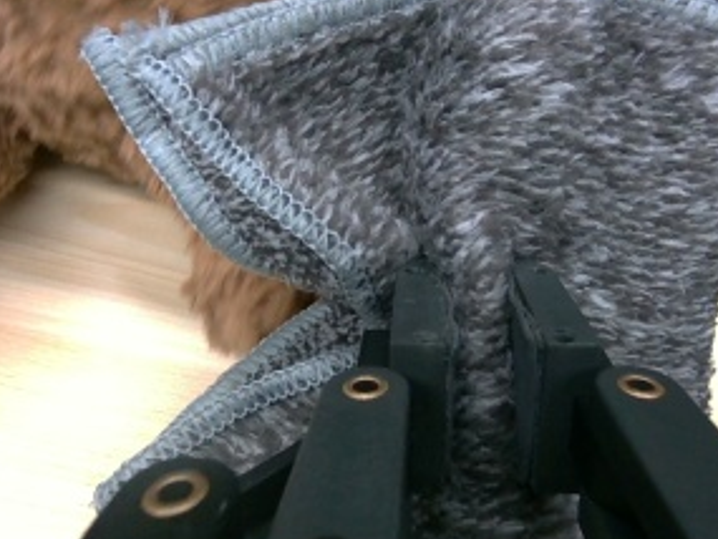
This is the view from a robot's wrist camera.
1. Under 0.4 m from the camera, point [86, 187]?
yes
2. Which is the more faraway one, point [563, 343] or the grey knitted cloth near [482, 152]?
grey knitted cloth near [482, 152]
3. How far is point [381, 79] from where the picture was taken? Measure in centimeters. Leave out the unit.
9.8
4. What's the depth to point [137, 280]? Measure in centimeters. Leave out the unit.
22.3
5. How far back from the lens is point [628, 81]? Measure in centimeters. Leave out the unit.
9.1
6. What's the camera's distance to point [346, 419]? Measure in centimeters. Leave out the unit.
6.5
